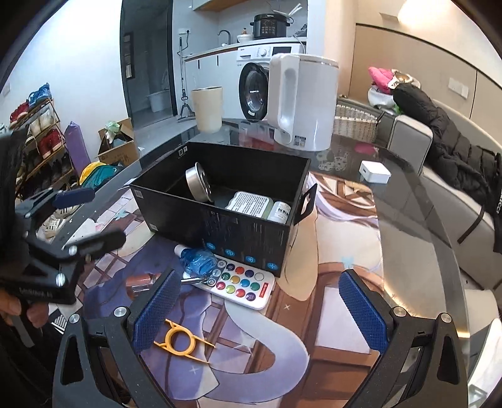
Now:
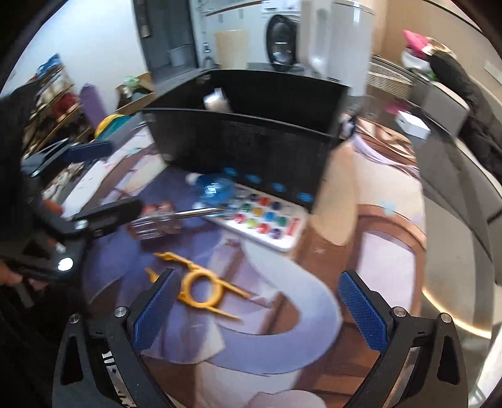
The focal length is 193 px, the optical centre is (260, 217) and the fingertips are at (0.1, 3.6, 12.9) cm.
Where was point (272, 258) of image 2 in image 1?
[249, 315]
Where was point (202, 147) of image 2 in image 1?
[184, 224]
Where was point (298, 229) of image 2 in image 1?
[268, 291]
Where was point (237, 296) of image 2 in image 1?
[224, 346]
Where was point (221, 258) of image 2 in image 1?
[207, 317]
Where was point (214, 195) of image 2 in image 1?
[198, 267]
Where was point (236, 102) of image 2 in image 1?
[212, 175]
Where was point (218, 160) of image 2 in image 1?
[199, 235]
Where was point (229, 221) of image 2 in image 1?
[213, 288]
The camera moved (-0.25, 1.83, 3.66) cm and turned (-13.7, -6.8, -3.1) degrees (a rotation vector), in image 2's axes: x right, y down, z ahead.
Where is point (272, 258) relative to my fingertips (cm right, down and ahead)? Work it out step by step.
In image 1: (249, 315)
Lens distortion: small
Without the rotation = (249, 315) rotated by (13.7, 6.8, 3.1) degrees = (268, 262)
Disparity in x = 268 − 272 = -4 px, too small to triangulate
Estimated depth ≈ 13.3 cm
Right of the camera = (x − centre x) × depth ÷ focal length = (272 − 260) × 13.3 ÷ 193 = 0.8 cm
Down from the camera = (y − centre y) × depth ÷ focal length = (258 − 217) × 13.3 ÷ 193 = 2.8 cm
Offset = (right, down, depth) − fingertips = (0.8, 2.8, 13.3) − (0.1, 3.6, 12.9) = (0.7, -0.8, 0.4) cm
If I closed now, would that point be between the fingertips? maybe
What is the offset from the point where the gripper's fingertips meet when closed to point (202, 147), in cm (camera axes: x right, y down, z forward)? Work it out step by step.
In image 1: (184, 224)
Lens distortion: too large to triangulate
Estimated depth ≈ 14.4 cm
Right of the camera ≈ -4.7 cm
Down from the camera ≈ -5.7 cm
Offset = (right, down, depth) − fingertips = (-4.7, -5.7, 14.4) − (0.1, 3.6, 12.9) = (-4.8, -9.3, 1.5) cm
If I closed now, would that point be between the fingertips? no
